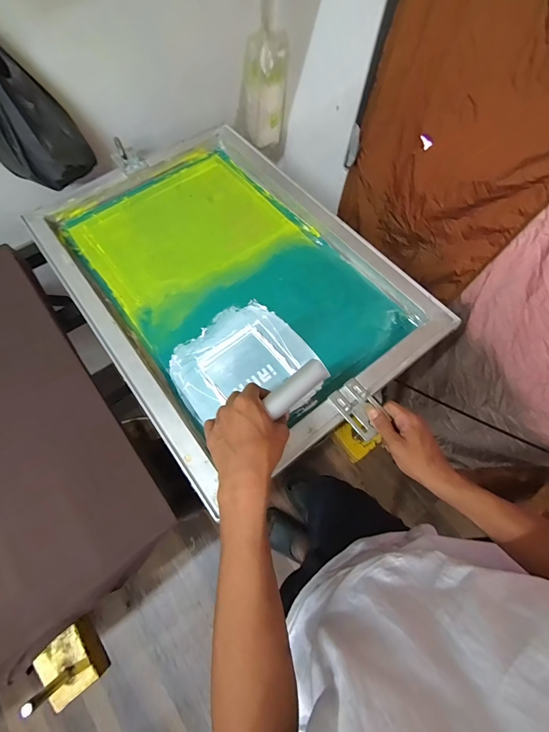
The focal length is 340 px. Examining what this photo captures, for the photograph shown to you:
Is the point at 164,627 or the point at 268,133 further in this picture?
the point at 164,627

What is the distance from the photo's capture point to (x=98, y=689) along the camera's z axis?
1.021 metres

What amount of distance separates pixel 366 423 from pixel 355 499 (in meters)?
0.352

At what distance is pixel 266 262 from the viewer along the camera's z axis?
61.5 centimetres

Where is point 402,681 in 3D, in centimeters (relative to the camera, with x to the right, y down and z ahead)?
(9.2, 22.8, 24.2)

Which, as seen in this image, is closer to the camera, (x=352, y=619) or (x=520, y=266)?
(x=352, y=619)

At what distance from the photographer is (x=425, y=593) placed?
1.100 feet

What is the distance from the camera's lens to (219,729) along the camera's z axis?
271mm

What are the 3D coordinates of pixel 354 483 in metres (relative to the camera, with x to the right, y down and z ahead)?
(0.307, 0.453, 1.292)

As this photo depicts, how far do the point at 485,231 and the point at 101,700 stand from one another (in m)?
1.610

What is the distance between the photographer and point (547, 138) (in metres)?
0.483

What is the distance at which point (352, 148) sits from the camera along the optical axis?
808 millimetres

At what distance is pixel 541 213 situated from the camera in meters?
0.528

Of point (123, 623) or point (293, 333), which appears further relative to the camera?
point (123, 623)

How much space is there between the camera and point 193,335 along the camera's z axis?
55.1cm

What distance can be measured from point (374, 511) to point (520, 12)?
0.838 m

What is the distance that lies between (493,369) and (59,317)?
90.9 cm

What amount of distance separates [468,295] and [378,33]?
0.513 meters

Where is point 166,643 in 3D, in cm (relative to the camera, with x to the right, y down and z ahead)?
(-35.4, 91.3, 110.4)

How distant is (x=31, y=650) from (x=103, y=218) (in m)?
0.692

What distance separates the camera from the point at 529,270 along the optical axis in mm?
570

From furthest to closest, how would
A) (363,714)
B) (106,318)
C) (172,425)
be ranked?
1. (106,318)
2. (172,425)
3. (363,714)

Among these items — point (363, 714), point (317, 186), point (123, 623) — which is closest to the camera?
point (363, 714)
